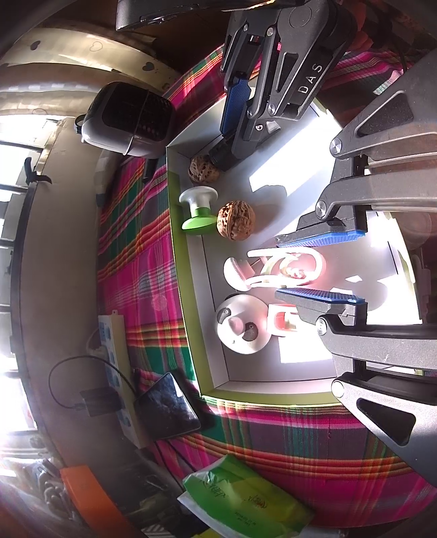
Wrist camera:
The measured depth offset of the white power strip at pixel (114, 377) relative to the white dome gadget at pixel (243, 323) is 137 millimeters.
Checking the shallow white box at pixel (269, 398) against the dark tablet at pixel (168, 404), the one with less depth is the shallow white box.
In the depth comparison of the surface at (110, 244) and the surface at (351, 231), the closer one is the surface at (351, 231).
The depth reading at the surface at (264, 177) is 154 millimeters.
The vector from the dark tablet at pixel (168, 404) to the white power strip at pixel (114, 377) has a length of 137 millimeters.
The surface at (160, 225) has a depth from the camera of 242 millimeters.
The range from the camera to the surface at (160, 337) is 226 millimeters.
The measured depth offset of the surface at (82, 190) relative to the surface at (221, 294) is 232 millimeters.
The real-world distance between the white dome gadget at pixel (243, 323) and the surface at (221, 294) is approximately 43 millimeters.
